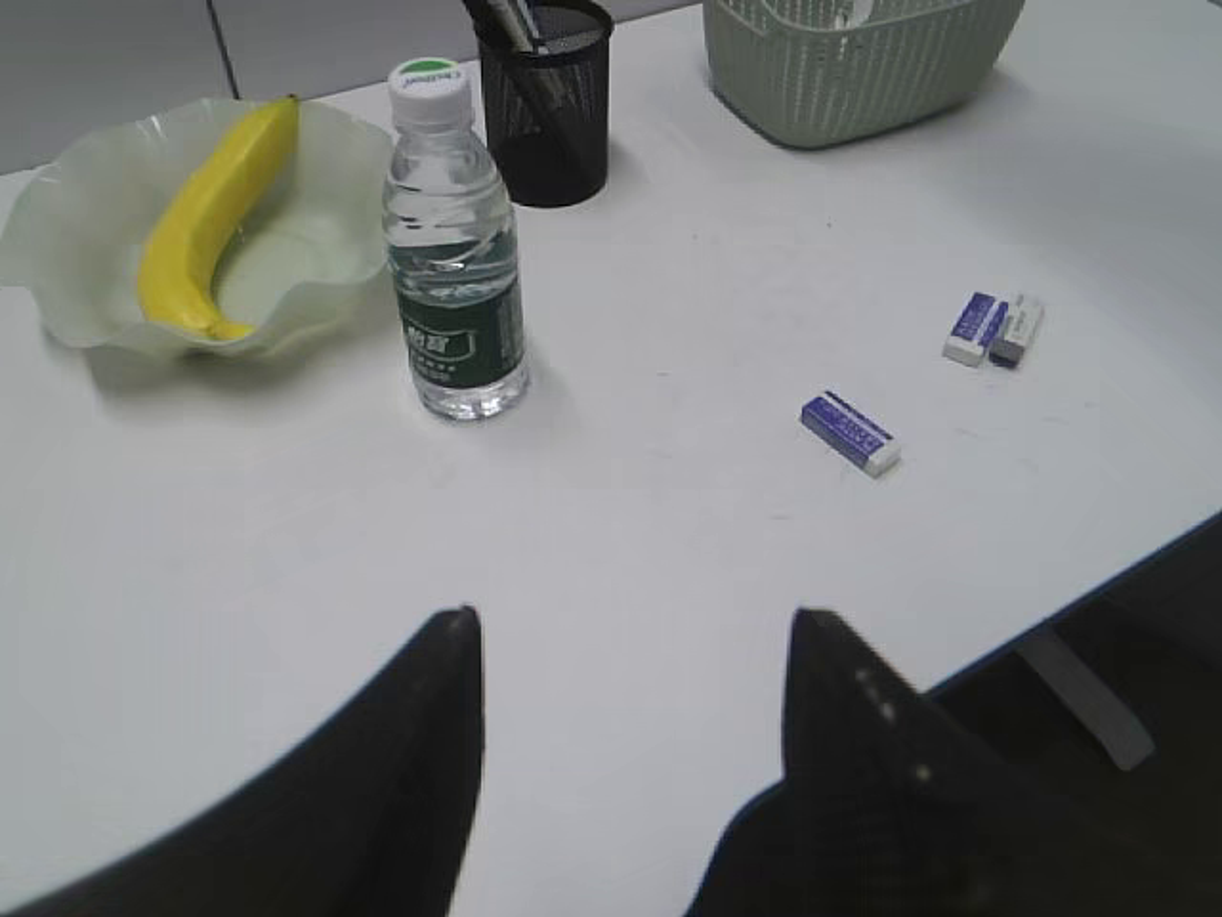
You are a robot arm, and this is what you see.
<question>Can you estimate how wide the bottle located at (447, 211) actually is?</question>
<answer>55 mm</answer>
<question>Compare the bottle located at (447, 211) with the blue-and-white eraser located at (829, 415): which one is closer to the camera?</question>
<answer>The bottle</answer>
<question>How far away does the banana located at (184, 247) sit from the point where this was shot?</question>
<answer>510 mm</answer>
